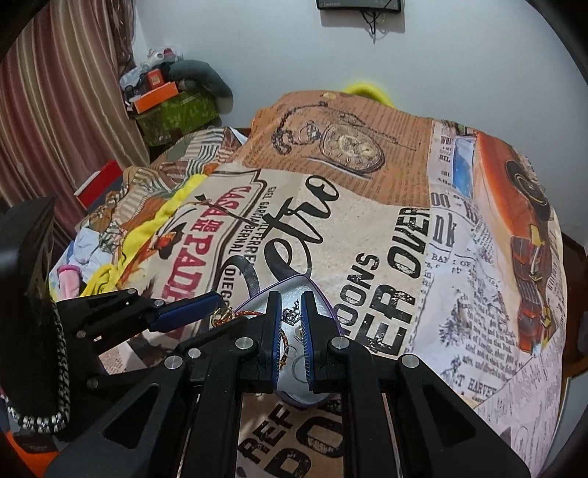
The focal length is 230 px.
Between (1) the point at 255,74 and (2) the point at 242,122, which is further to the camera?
(2) the point at 242,122

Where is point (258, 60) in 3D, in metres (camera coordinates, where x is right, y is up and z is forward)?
(-0.167, 1.094, 1.032)

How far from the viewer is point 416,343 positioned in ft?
0.51

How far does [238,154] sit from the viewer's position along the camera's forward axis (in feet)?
1.32

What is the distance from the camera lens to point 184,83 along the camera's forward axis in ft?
3.42

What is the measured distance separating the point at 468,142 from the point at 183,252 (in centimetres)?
62.6

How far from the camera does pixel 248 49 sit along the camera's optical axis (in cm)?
98.2

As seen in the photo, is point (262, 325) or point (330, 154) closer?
point (262, 325)

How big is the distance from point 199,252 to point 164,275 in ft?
0.17

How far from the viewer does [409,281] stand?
7.68 inches

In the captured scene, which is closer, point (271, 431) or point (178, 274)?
point (271, 431)

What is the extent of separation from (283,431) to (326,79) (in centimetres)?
136.6

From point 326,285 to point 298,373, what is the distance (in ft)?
0.27

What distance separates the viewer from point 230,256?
23.1cm

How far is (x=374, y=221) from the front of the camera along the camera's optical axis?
25.9 cm

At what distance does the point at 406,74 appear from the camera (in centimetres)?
76.8

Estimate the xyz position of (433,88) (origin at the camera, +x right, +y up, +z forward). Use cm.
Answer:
(72.5, 76.4, 74.3)

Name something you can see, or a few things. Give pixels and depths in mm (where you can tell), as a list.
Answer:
- curtain (55, 92)
- small silver charm (290, 315): 171 mm
